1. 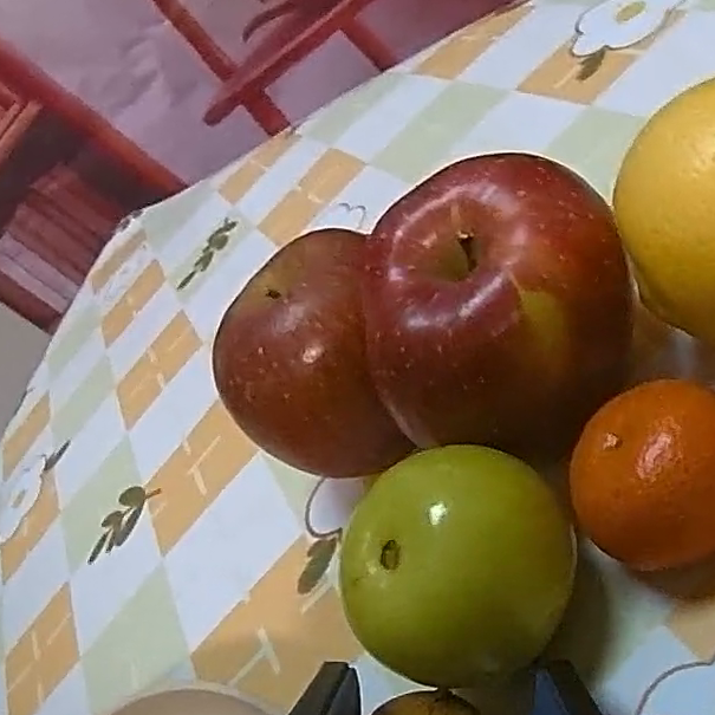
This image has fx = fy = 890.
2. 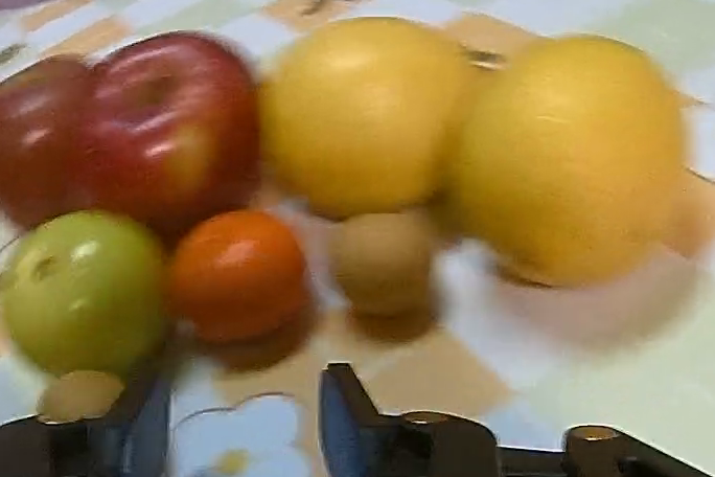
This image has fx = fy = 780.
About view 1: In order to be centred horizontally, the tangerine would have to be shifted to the left.
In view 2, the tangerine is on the left.
